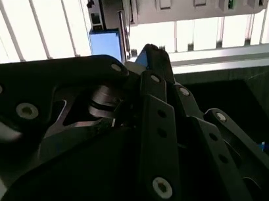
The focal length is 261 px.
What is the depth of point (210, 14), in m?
0.327
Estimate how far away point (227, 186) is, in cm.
7.2
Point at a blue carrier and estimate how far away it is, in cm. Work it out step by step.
Position in the image: (105, 44)
Edge pixels: (91, 47), (120, 44)
Apparent span = √((120 − 91)² + (47 − 44)²) = 29 px
Physical span ≈ 2.1 cm
Depth = focal length × physical span ÷ apparent span = 261 × 2.1 ÷ 29 = 18.9 cm
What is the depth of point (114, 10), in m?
0.175
